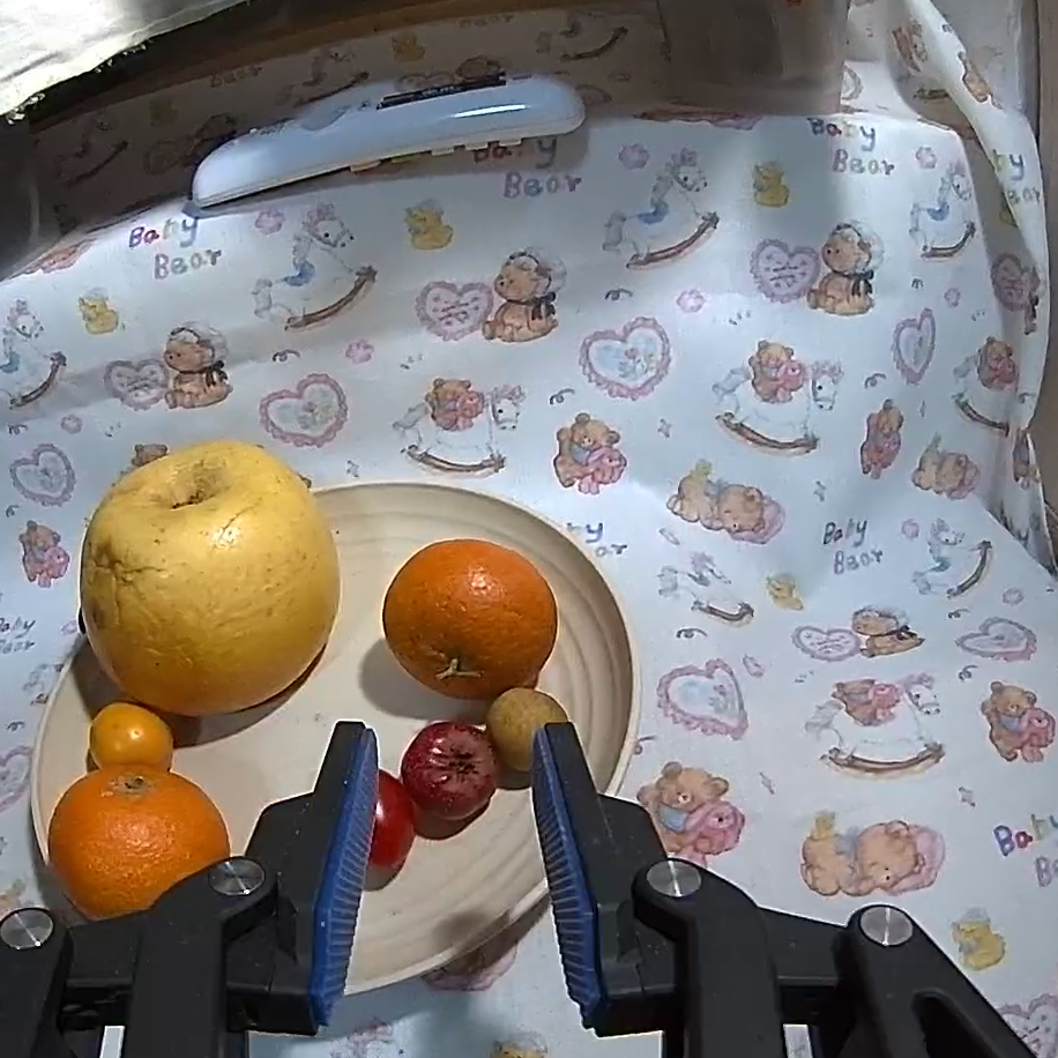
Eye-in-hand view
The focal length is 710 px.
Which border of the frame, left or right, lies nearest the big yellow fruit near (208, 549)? Left
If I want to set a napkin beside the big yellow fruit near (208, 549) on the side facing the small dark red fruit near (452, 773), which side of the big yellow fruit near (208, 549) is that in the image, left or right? Right
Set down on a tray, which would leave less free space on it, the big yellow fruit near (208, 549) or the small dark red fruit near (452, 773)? The big yellow fruit
